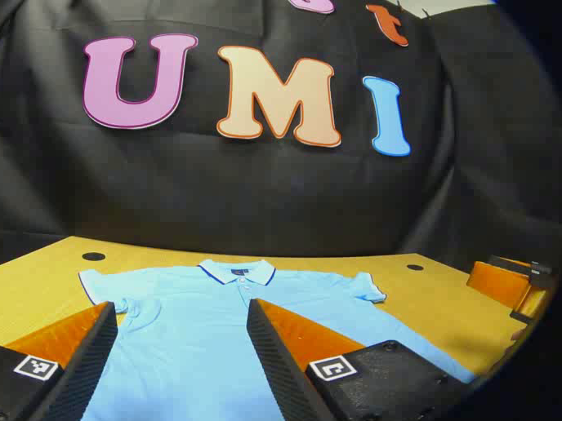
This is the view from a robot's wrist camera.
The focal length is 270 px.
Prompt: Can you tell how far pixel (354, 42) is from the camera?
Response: 27.5 inches.

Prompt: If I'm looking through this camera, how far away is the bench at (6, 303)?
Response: 7.3 inches.

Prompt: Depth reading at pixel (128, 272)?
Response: 16.7 inches.

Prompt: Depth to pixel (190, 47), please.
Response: 21.0 inches.

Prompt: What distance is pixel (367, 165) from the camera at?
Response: 28.6 inches.

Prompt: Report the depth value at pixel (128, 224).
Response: 22.9 inches.

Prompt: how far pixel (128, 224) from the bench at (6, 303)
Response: 16.4 inches.

